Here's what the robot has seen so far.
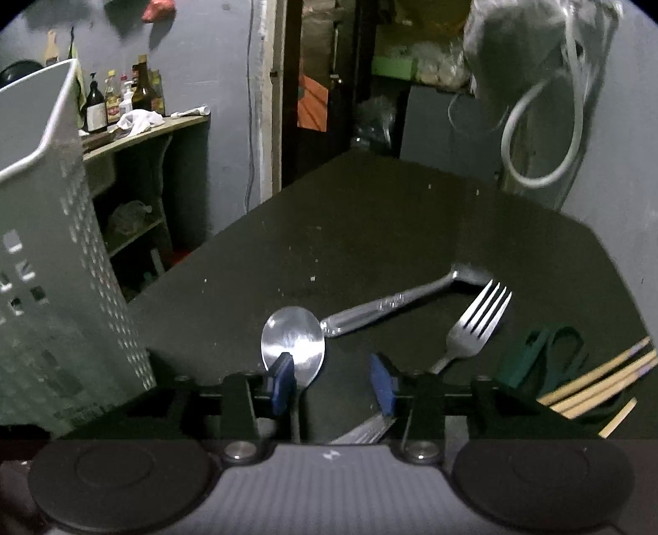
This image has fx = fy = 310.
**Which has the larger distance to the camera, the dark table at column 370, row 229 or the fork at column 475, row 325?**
the dark table

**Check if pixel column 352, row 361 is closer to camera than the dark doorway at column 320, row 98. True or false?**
true

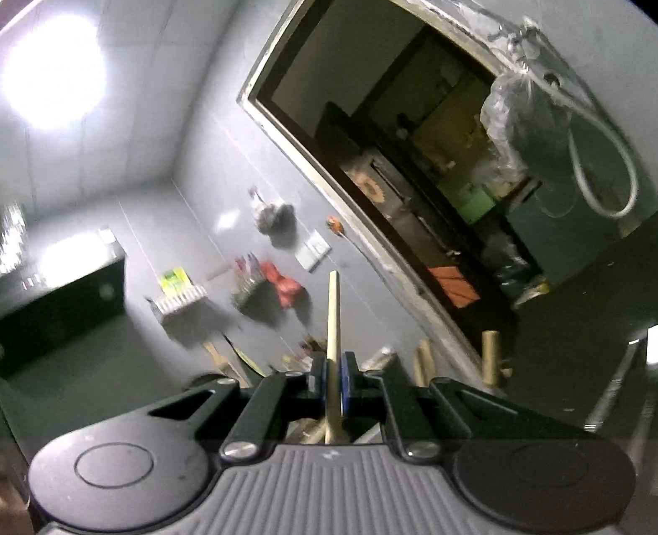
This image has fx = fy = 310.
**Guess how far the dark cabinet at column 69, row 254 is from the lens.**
0.750 m

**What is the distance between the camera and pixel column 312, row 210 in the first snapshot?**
0.350 m

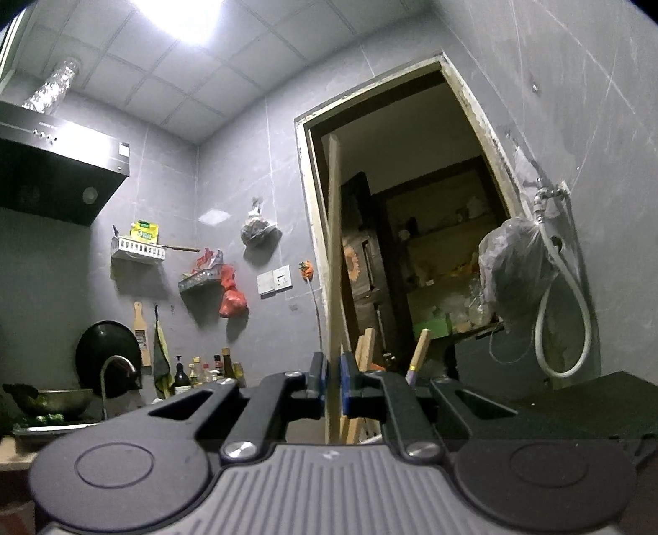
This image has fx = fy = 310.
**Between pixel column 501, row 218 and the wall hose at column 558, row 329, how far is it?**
1.321 m

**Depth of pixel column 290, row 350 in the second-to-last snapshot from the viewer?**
1.442 m

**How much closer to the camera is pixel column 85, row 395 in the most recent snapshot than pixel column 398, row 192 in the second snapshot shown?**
1.029 m

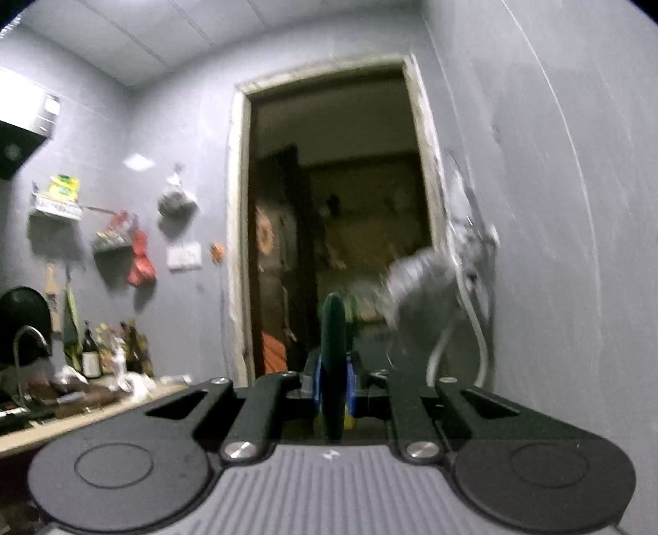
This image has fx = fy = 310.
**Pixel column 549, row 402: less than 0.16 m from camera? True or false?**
false

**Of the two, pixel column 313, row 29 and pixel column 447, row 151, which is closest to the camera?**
pixel column 447, row 151

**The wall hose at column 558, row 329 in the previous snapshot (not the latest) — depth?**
0.660 m

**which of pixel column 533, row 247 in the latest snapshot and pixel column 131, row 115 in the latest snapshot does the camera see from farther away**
pixel column 131, row 115 in the latest snapshot

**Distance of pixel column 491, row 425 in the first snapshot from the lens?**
0.063 m

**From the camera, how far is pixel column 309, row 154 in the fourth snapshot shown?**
2.114 m

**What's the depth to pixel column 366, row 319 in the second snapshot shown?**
1.132 m

